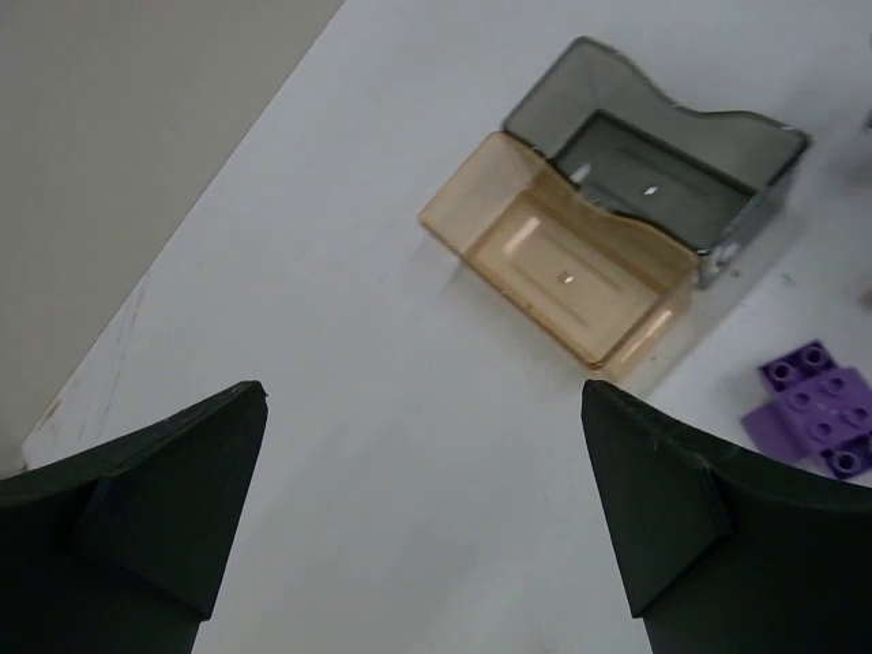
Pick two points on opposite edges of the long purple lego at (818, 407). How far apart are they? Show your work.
Real size ≈ 5.2 cm
Edges: (800, 460), (834, 362)
Size in pixels = √((834 − 800)² + (460 − 362)²) = 104 px
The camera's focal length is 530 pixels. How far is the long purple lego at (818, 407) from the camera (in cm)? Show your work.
Depth = focal length × real size ÷ size in pixels = 530 × 5.2 ÷ 104 = 26.5 cm
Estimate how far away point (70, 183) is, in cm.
47.8
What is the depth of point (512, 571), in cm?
32.5
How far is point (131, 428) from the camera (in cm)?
51.6
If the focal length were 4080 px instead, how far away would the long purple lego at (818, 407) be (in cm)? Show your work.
Depth = focal length × real size ÷ size in pixels = 4080 × 5.2 ÷ 104 = 204.0 cm
